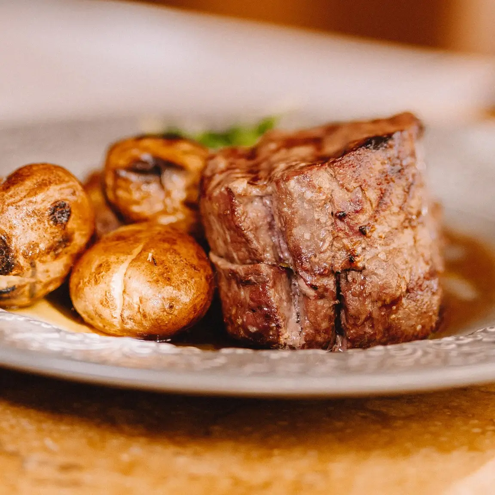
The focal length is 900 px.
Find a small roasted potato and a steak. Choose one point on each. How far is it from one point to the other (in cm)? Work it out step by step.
Small roasted potato: pixel (142, 282), depth ≈ 25.4 cm
Steak: pixel (325, 236), depth ≈ 25.2 cm
Difference in the image plane ≈ 5.3 cm
Depth difference = 25.4 - 25.2 = 0.2 cm
Distance = sqrt(difference in the image plane^2 + depth difference^2) = sqrt(5.3^2 + 0.2^2) = 5.3 cm
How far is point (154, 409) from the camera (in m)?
0.235
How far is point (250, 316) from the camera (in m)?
0.262
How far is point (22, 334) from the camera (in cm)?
23.1
